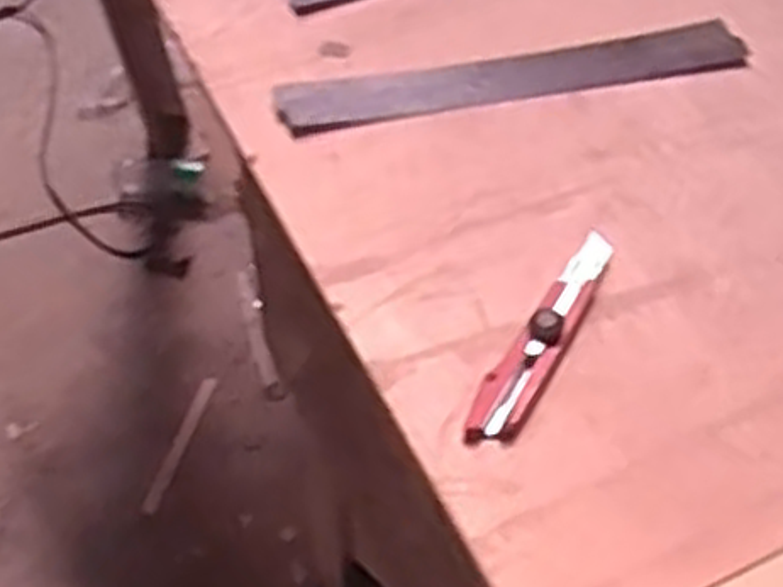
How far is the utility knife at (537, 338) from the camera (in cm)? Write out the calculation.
Edge pixels: (598, 232), (472, 445)
Actual span parallel to the image plane ≈ 15.2 cm
Apparent span = sqrt((598 - 472)^2 + (445 - 232)^2) = 247 px
Focal length ≈ 1150 px
Distance from the camera = focal length * actual span / apparent span = 1150 * 15.2 / 247 = 70.8 cm
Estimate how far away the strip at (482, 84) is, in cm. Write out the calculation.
Edge pixels: (274, 112), (743, 44)
Actual span parallel to the image plane ≈ 34.0 cm
Apparent span = sqrt((743 - 274)^2 + (112 - 44)^2) = 474 px
Distance from the camera = focal length * actual span / apparent span = 1150 * 34.0 / 474 = 82.5 cm
